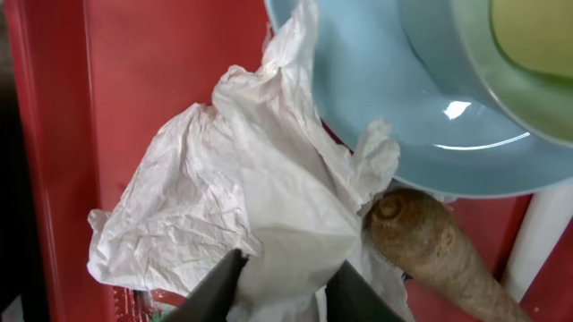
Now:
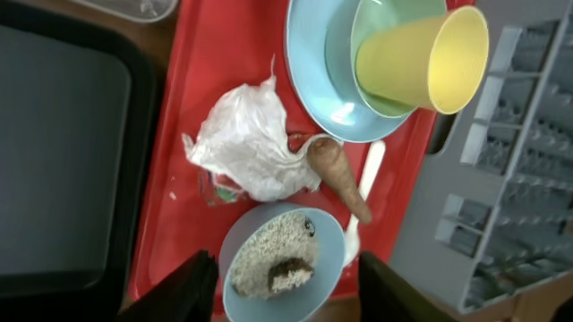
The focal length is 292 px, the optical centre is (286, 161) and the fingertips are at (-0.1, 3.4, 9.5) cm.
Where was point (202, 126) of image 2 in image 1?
[120, 201]
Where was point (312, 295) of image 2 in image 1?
out of view
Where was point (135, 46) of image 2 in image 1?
out of view
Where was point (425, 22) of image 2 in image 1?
out of view
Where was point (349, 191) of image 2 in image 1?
[474, 303]
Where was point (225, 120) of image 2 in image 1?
[154, 186]
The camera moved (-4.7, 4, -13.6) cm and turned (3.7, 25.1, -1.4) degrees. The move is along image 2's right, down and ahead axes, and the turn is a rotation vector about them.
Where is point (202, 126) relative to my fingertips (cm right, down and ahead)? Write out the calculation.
Match in image 1: (120, 201)
Lens distortion: small
Corrected for the turn = (120, 201) rotated by (-3.7, -25.1, 1.4) degrees = (-134, 238)
Disparity in x = -134 - 202 = -336 px
Pixels from centre = -134 - 286 = -420 px
Depth = (focal length * move right - pixels from centre * move ahead) / disparity = (292 * (-4.7) - (-420) * (-13.6)) / (-336) = (-1372.4 - 5712) / (-336) = -7084.4 / (-336) = 21.1 cm
Right of the camera = (x - centre x) * depth / focal length = (202 - 286) * 21.1 / 292 = -6.1 cm
Down from the camera = (y - centre y) * depth / focal length = (126 - 161) * 21.1 / 292 = -2.5 cm
Offset = (right, down, depth) - fingertips = (-6.1, -2.5, 21.1) - (-0.1, 3.4, 9.5) = (-6.0, -5.9, 11.6) cm
Between the fingers? no
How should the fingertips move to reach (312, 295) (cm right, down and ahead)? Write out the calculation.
Match in image 1: out of view, so can't triangulate
Depth by eye ≈ 27.4 cm
Right of the camera = (x - centre x) * depth / focal length = (312 - 286) * 27.4 / 292 = 2.4 cm
Down from the camera = (y - centre y) * depth / focal length = (295 - 161) * 27.4 / 292 = 12.6 cm
Offset = (right, down, depth) - fingertips = (2.4, 12.6, 27.4) - (-0.1, 3.4, 9.5) = (2.5, 9.2, 17.9) cm
Between the fingers? no
